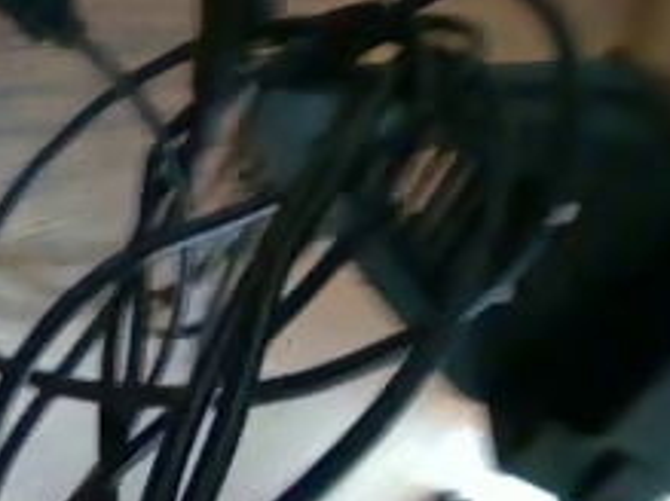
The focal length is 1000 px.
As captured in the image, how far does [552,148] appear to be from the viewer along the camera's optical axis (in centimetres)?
20.2

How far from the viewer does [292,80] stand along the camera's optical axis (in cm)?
21.1

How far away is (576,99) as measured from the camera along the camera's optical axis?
205mm

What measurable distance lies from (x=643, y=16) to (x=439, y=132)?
2.487 ft

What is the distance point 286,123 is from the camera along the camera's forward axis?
0.21 metres

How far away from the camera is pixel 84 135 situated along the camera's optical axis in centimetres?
27.1

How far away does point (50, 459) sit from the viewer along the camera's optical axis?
0.29m

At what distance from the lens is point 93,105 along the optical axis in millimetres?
268

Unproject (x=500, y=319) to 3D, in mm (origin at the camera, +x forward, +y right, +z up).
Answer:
(211, 32, -14)

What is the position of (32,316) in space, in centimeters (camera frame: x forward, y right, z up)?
(26.6, -8.4, -1.8)

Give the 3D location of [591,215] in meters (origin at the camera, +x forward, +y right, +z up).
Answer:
(0.204, 0.048, 0.006)

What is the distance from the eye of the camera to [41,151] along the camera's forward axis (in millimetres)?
255

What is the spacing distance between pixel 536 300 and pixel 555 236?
0.01 meters

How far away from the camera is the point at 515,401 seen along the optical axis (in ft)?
0.70
